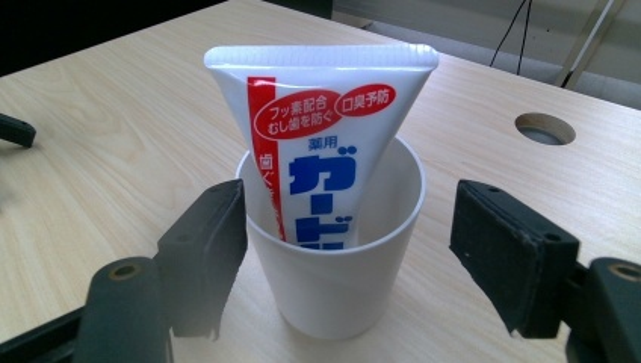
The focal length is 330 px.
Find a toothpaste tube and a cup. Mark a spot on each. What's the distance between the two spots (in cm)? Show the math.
Toothpaste tube: pixel (319, 99), depth ≈ 8.6 cm
Cup: pixel (330, 285), depth ≈ 12.6 cm
Difference in the image plane ≈ 6.2 cm
Depth difference = 12.6 - 8.6 = 4.0 cm
Distance = √(difference in the image plane² + depth difference²) = √(6.2² + 4.0²) = 7.4 cm
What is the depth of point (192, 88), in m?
0.38
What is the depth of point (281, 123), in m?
0.09
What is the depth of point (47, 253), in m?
0.23
